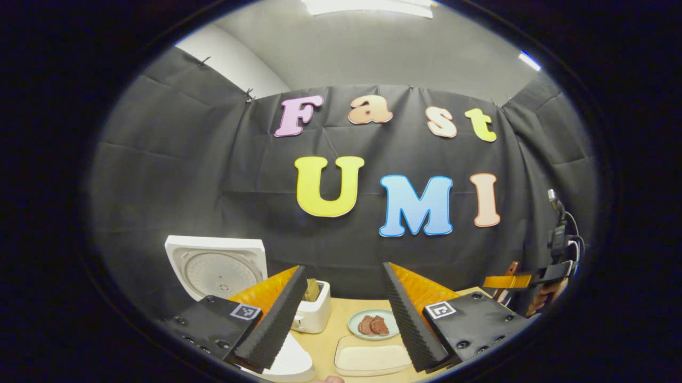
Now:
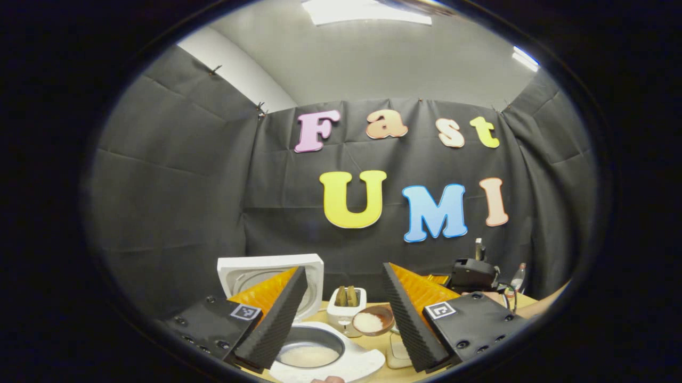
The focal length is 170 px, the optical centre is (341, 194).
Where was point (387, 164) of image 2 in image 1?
[367, 151]
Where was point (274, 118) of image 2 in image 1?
[260, 104]
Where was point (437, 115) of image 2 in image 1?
[429, 103]
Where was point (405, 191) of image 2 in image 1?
[383, 180]
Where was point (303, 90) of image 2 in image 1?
[297, 78]
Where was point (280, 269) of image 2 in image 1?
[220, 251]
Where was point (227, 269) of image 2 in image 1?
[174, 246]
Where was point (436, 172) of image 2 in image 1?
[421, 162]
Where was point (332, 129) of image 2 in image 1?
[313, 114]
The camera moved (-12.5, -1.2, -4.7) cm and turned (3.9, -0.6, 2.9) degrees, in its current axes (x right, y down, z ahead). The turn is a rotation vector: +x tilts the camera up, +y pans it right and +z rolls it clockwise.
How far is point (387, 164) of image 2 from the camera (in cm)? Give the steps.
In image 1: (367, 151)
Lens distortion: too large to triangulate
Estimated depth ≈ 90.9 cm
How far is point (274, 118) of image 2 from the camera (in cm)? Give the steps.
In image 1: (260, 104)
Lens distortion: too large to triangulate
Estimated depth ≈ 111.9 cm
